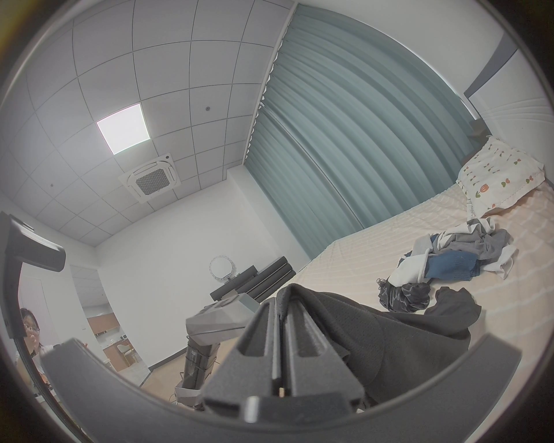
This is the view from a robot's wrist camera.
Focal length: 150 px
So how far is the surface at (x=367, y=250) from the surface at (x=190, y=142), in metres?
2.80
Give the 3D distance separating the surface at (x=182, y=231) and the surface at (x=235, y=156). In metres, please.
2.03
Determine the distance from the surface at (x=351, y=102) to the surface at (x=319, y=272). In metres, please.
1.75
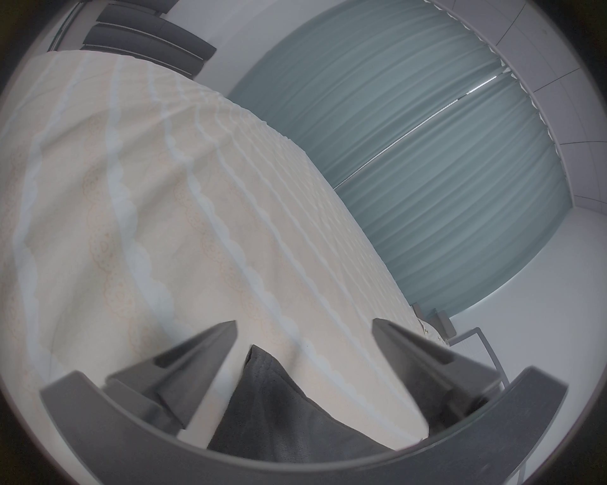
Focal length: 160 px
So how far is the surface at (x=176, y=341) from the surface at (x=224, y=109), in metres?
0.48
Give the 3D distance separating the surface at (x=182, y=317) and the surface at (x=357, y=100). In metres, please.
1.63
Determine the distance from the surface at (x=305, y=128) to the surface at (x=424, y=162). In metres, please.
1.02
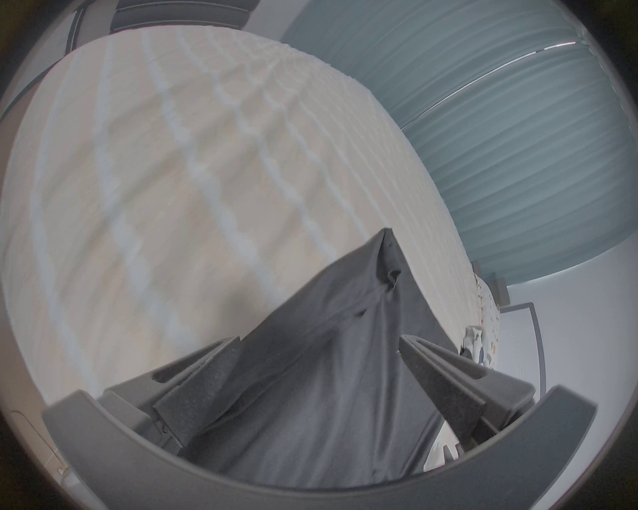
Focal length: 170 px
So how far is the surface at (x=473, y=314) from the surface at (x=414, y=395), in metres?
0.80
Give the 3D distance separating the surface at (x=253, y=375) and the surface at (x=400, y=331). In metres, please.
0.19
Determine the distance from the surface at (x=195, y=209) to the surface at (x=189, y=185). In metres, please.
0.02
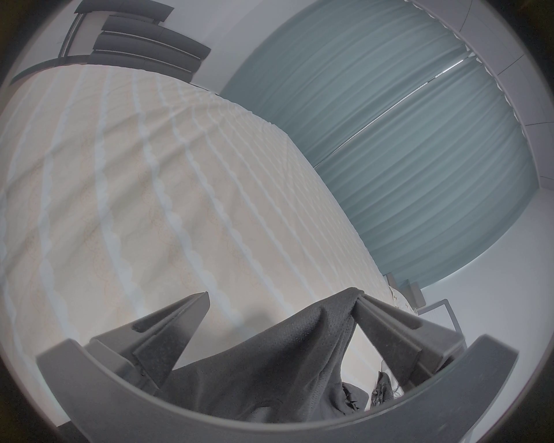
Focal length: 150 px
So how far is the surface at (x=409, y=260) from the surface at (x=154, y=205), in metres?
1.82
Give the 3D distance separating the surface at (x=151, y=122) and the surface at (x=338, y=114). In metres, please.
1.43
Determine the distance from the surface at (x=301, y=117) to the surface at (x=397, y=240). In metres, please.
1.48
